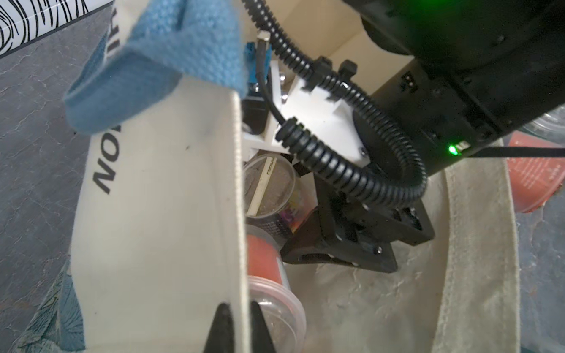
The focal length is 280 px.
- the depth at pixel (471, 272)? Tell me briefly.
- The camera is 20.5 cm from pixel (471, 272).
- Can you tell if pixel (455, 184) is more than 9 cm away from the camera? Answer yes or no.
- Yes.
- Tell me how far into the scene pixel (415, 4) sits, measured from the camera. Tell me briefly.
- It's 9.4 cm away.
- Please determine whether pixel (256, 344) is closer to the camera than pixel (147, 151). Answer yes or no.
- Yes.
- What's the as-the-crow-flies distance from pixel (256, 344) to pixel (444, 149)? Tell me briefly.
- Looks like 12.5 cm.
